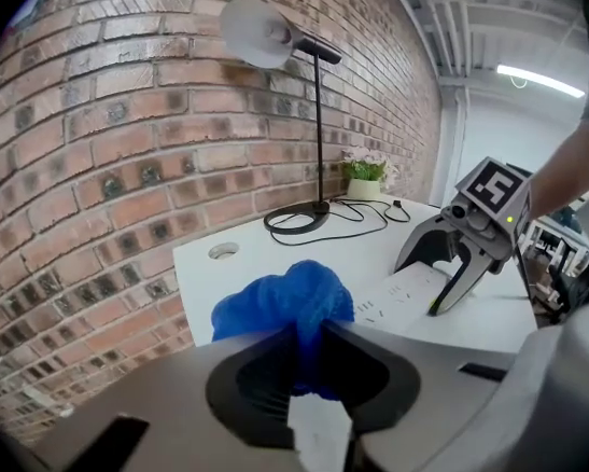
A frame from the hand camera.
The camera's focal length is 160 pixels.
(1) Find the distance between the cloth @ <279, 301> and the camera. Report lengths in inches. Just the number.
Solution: 4.1
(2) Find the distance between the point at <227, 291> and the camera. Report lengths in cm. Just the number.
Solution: 20.5
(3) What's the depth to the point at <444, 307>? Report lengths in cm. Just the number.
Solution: 12.5
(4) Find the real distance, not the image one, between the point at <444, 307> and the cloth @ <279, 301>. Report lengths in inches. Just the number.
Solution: 7.0
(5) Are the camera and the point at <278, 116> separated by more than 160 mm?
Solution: Yep.
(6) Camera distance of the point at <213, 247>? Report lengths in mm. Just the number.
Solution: 309
